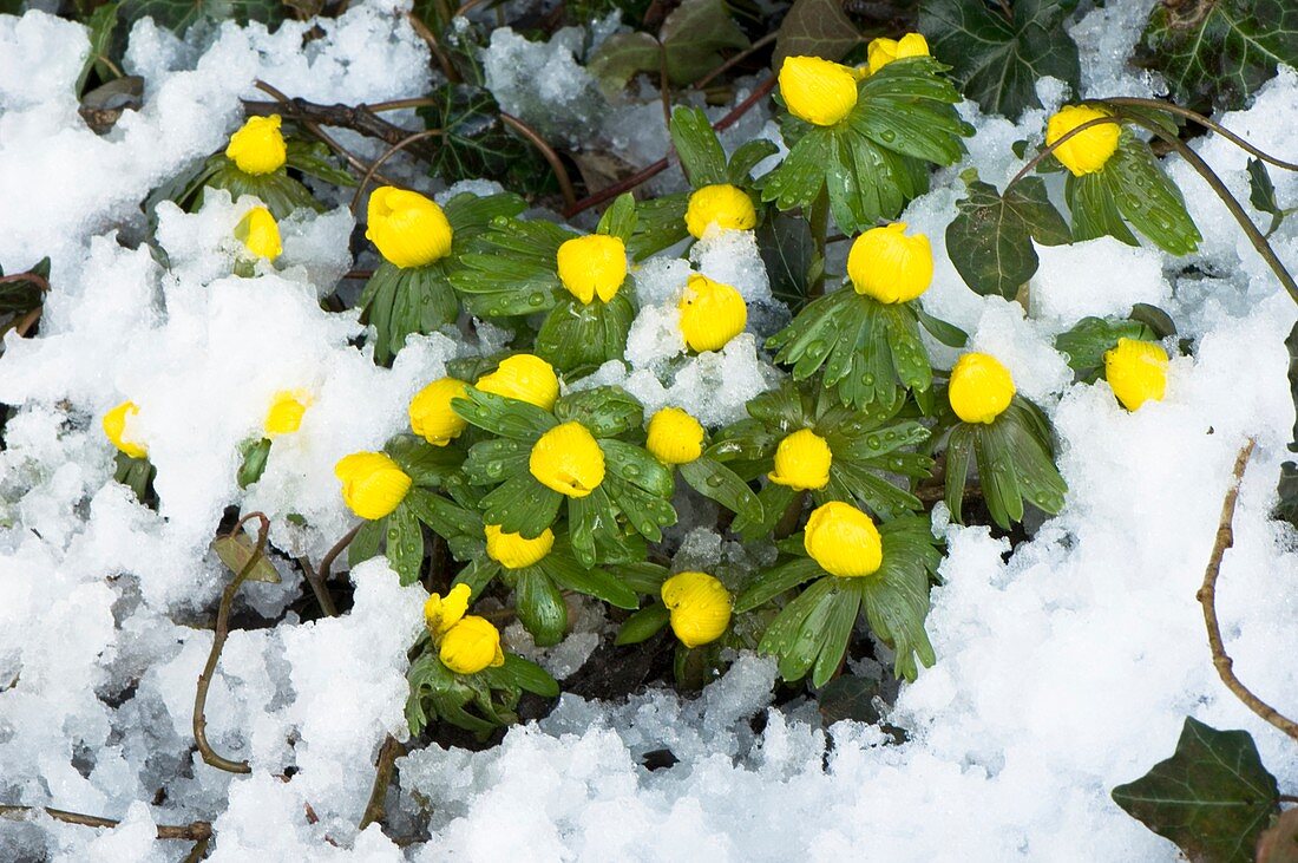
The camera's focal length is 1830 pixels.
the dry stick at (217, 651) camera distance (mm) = 462
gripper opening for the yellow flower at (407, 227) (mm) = 19
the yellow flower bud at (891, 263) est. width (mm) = 20
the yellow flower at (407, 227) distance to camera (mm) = 468
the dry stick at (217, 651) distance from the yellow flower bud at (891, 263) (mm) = 194
